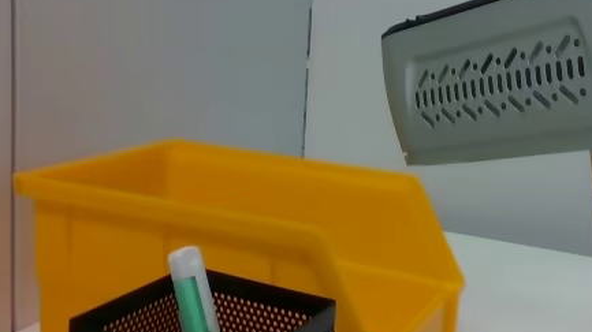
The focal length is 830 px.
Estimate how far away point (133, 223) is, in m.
0.428
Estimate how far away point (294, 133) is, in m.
0.893
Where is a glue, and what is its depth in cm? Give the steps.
Pixel: (198, 305)
Opposite edges: (179, 312), (214, 303)
Size in pixels = √((214 − 179)² + (312 − 303)²) = 36 px
Physical size ≈ 1.4 cm
Distance = focal length × physical size ÷ size in pixels = 830 × 1.4 ÷ 36 = 32.3 cm
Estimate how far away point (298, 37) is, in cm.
88.1
